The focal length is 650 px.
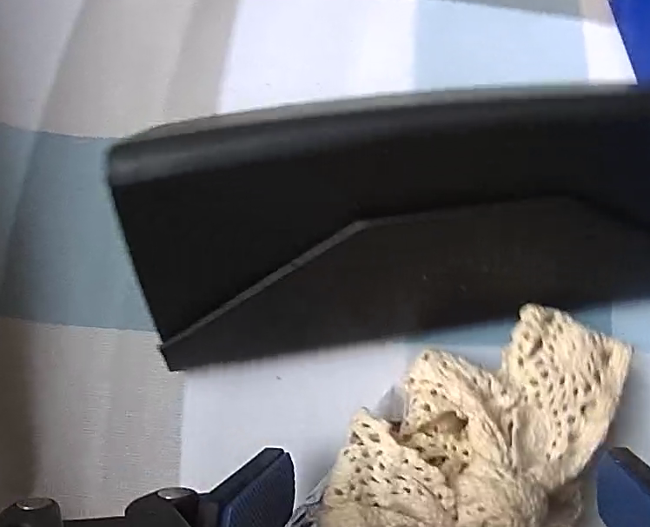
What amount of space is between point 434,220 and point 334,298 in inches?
1.26

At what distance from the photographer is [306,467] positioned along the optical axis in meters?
0.170

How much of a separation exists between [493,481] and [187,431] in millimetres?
86

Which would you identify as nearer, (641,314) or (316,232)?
(316,232)

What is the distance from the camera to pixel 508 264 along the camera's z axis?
163 millimetres

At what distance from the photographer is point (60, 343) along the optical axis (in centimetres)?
18.0

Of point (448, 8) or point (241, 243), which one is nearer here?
point (241, 243)

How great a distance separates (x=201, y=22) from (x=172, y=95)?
31 mm

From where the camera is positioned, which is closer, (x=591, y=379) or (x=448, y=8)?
(x=591, y=379)

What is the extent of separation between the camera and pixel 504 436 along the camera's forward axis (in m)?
0.139

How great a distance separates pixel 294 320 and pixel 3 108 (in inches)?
4.98

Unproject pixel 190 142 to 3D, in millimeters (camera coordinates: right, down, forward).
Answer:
(-30, -26, 139)

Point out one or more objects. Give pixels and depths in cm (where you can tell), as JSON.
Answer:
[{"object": "black wedge-shaped stand", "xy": [428, 214], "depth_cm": 15.0}, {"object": "cream lace bow", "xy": [480, 465]}]

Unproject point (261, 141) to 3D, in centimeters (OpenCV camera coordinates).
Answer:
(-1.4, -2.6, 13.9)

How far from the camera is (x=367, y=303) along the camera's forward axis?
0.166 meters

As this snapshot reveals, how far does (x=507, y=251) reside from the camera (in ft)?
0.522

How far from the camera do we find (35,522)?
87 millimetres

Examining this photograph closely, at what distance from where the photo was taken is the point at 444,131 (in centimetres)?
14.1
